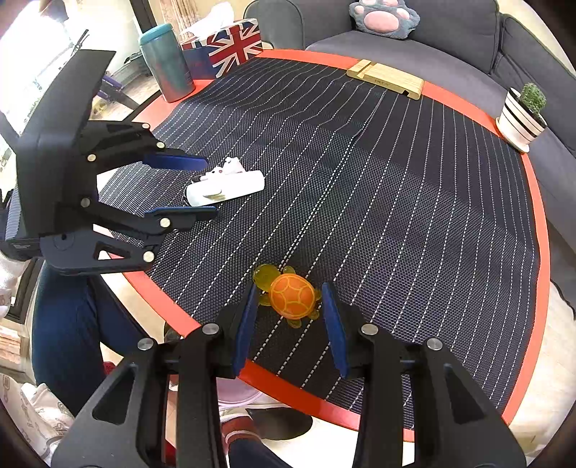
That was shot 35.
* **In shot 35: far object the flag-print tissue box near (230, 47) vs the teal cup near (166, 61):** flag-print tissue box
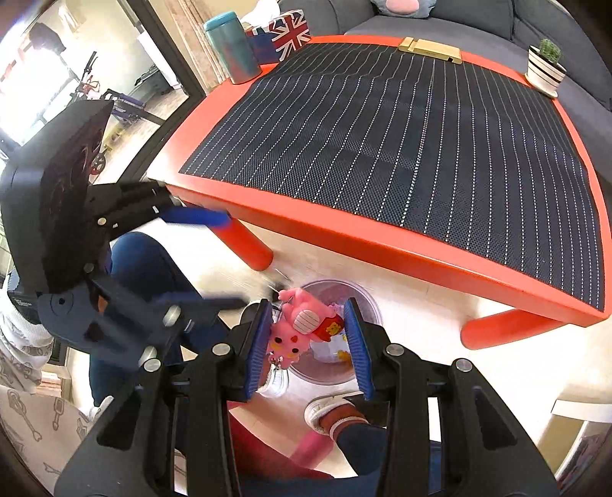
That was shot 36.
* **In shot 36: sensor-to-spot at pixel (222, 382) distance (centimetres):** 6.5
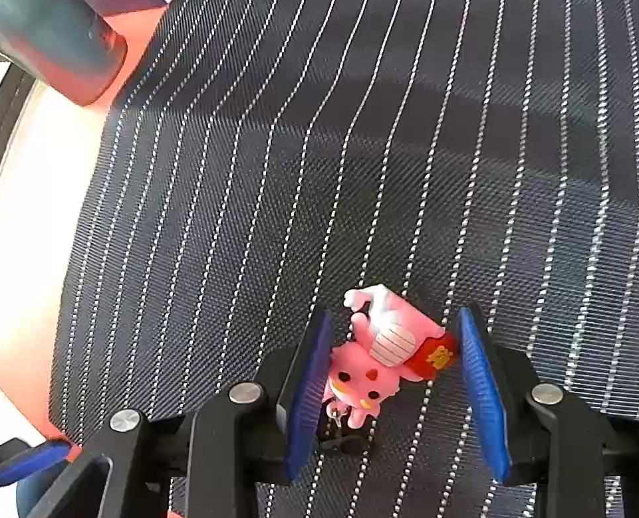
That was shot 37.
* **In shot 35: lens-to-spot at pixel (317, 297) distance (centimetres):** 12.1
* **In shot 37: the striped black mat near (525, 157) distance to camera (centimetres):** 16.2
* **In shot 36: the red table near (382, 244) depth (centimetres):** 18.1
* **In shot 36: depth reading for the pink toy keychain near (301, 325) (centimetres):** 11.3
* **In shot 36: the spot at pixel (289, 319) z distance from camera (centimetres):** 11.5
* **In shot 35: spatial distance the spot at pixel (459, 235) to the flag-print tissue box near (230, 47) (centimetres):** 49.0
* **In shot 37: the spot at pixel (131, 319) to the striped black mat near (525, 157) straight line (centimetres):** 22.7
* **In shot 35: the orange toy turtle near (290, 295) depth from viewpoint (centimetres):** 11.5
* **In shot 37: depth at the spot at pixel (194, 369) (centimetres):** 20.6
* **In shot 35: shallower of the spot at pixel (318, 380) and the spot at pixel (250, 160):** spot at pixel (318, 380)
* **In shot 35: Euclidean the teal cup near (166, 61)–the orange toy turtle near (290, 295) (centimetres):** 41.3
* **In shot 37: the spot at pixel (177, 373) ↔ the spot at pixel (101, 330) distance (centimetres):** 6.5
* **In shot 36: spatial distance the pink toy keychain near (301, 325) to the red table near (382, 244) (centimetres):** 10.2
